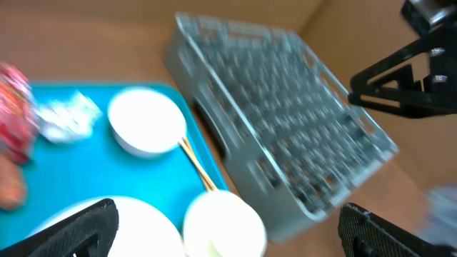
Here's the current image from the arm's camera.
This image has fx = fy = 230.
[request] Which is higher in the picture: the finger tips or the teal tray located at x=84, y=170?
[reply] In the picture, the teal tray located at x=84, y=170 appears higher than the finger tips.
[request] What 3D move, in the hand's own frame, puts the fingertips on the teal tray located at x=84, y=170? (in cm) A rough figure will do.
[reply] The gripper should go 21 cm left, 13 cm down and 20 cm forward.
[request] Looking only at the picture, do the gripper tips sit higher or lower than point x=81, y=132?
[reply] In the picture, the gripper tips appear lower than point x=81, y=132.
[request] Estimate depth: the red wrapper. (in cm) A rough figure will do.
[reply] Somewhere near 30 cm.
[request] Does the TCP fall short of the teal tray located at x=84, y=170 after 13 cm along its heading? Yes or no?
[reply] Yes
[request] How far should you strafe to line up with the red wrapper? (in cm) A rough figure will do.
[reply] It's 28 cm left.
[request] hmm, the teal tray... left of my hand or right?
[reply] left
